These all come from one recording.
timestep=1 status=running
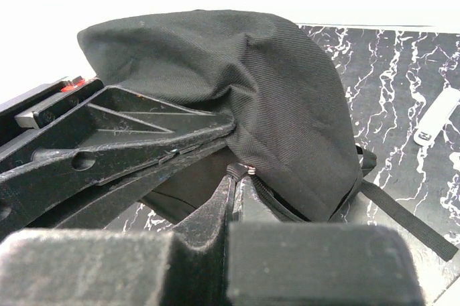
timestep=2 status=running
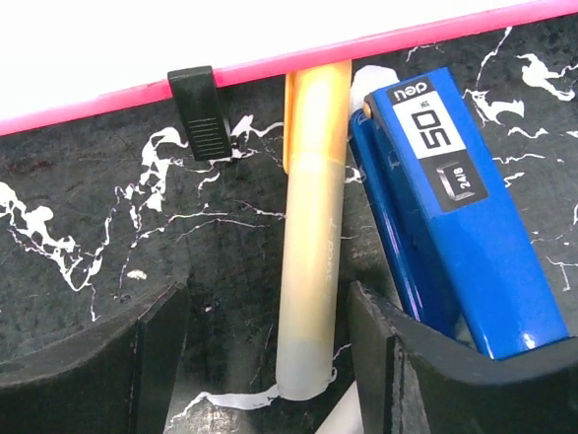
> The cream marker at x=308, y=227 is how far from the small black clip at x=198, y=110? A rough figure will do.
It comes to 5 cm.
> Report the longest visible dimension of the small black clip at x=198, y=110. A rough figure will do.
It comes to about 3 cm.
